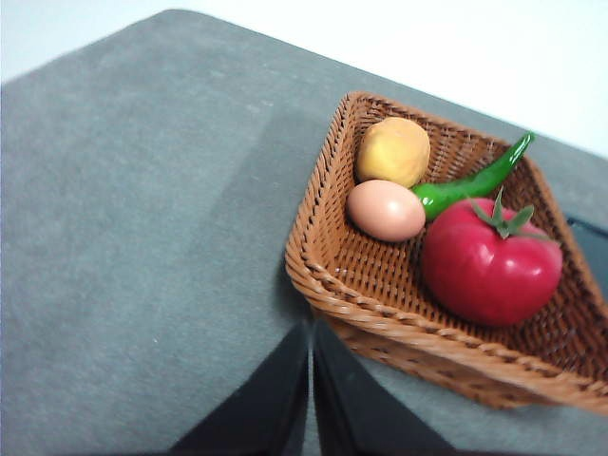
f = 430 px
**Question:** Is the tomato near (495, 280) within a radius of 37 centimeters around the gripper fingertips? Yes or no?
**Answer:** yes

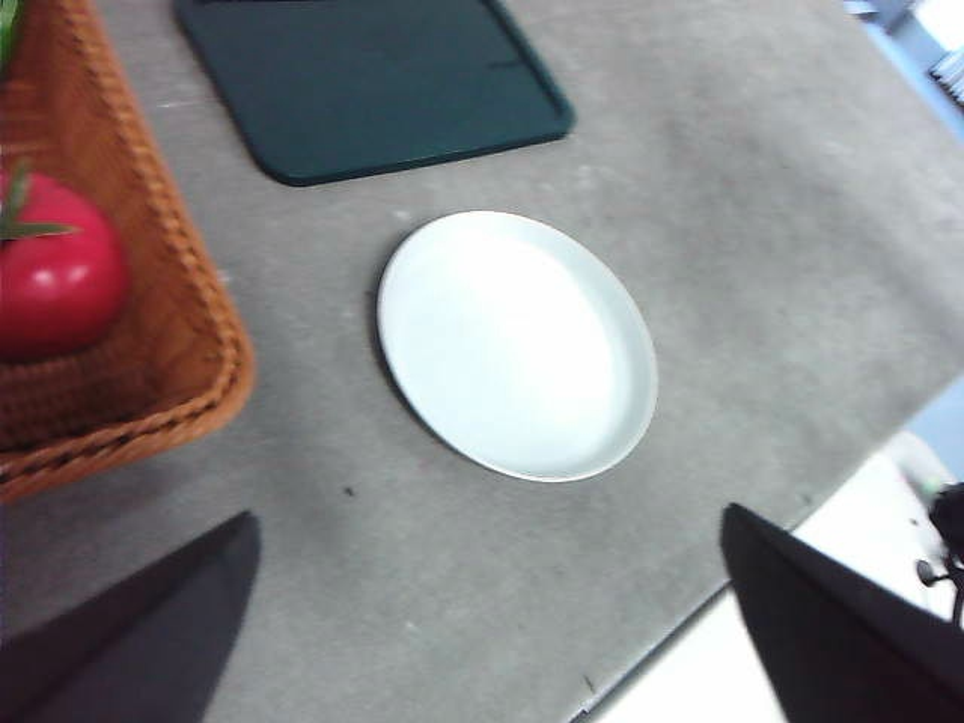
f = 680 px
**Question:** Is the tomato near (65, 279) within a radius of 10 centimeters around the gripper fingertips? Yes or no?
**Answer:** no

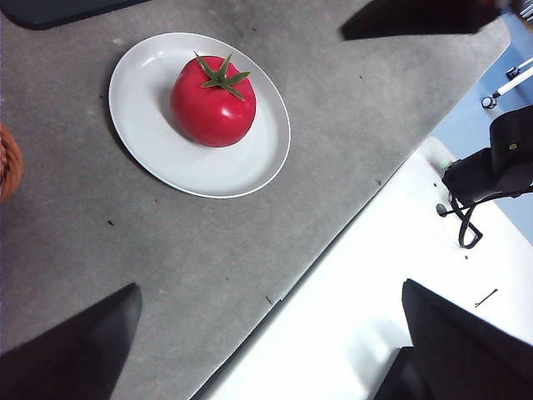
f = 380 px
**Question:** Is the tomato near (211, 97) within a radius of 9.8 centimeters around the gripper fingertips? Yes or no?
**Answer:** no

